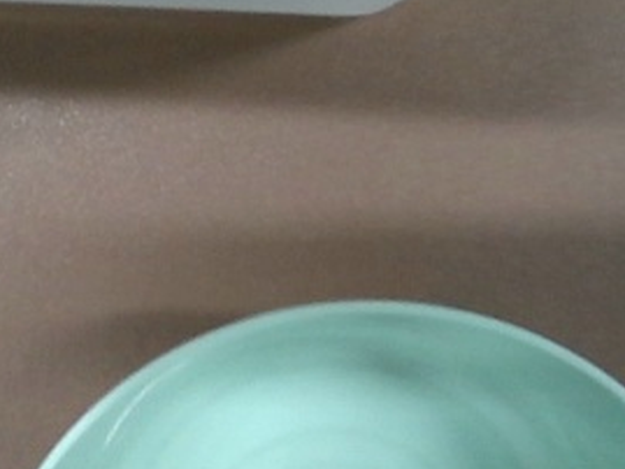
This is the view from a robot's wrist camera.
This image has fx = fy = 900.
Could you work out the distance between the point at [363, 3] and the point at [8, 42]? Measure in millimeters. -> I get 65 millimeters.
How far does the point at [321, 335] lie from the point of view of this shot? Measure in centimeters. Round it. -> Looks like 17 centimeters.
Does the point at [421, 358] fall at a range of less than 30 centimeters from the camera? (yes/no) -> yes
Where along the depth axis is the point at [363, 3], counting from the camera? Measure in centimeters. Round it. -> Roughly 16 centimeters.
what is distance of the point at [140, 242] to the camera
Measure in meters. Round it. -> It's roughly 0.17 meters from the lens.
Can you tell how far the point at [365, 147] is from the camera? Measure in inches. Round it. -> The point at [365, 147] sits about 7 inches away.
